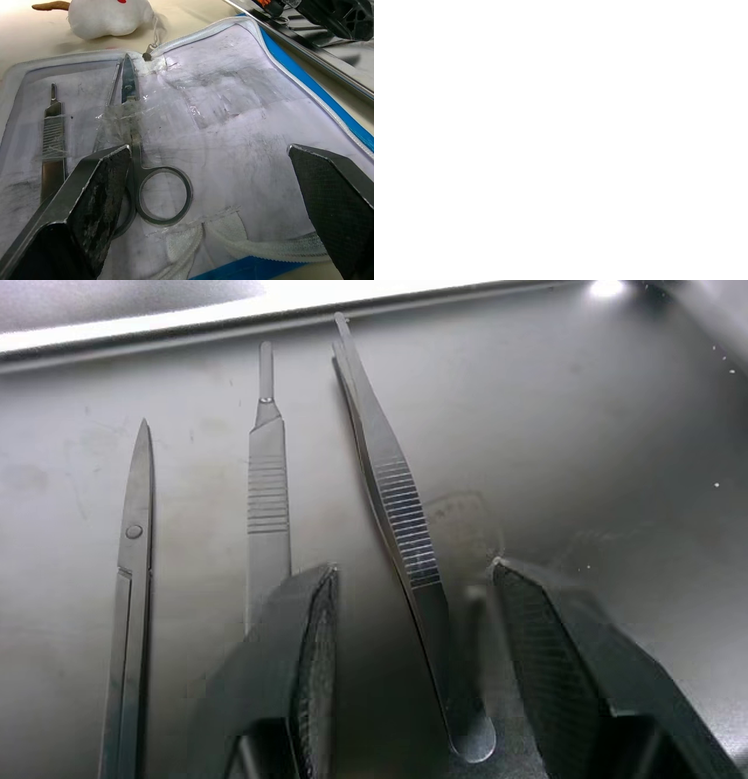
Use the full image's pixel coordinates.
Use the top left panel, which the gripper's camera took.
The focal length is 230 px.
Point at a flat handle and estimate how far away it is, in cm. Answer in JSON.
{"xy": [52, 133], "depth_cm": 11.8}
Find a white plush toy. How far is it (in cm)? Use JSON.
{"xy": [112, 14], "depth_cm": 19.2}
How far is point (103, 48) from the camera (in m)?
0.184
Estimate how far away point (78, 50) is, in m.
0.179
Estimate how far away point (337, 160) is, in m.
0.080
